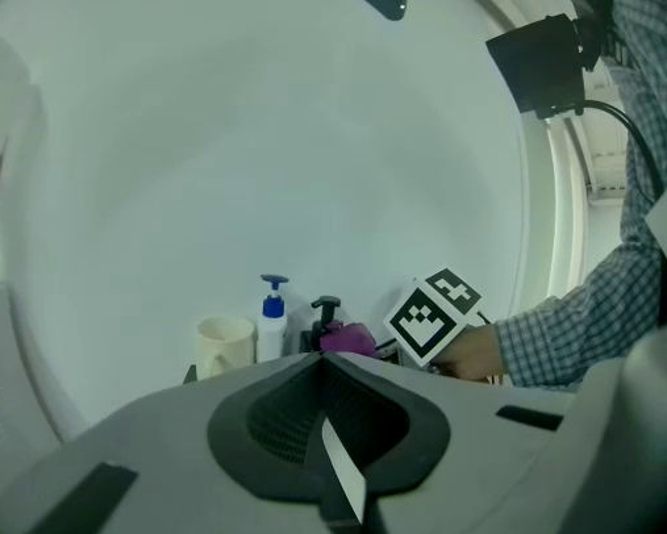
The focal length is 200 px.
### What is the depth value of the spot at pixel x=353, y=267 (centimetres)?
36.3

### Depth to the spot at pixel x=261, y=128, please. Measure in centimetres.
26.7

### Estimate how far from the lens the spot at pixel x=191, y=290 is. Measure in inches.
10.5

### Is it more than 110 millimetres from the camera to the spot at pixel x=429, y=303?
yes

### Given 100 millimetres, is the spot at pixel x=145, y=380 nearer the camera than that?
no

